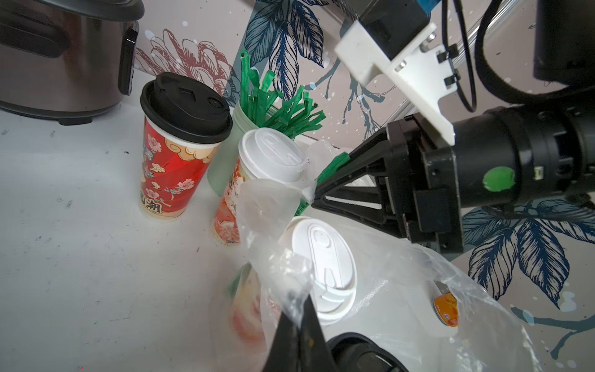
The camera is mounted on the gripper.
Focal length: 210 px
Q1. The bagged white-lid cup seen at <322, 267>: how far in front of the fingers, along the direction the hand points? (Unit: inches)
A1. 2.1

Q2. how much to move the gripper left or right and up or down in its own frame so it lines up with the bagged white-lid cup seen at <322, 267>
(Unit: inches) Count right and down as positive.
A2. +0.8, +1.6

